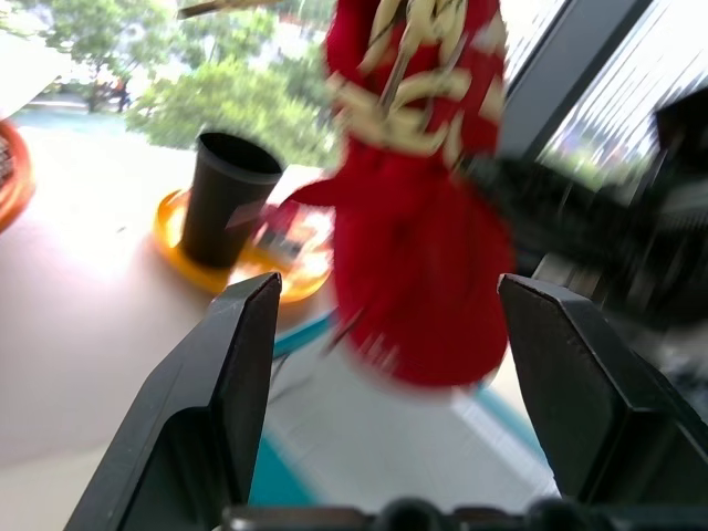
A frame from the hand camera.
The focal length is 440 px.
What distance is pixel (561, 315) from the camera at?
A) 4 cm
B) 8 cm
B
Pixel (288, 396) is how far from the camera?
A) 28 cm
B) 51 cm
A
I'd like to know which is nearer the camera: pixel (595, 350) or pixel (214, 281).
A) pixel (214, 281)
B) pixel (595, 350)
B
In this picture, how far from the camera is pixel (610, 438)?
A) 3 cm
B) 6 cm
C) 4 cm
B
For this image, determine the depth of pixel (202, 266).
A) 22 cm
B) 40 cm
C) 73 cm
B
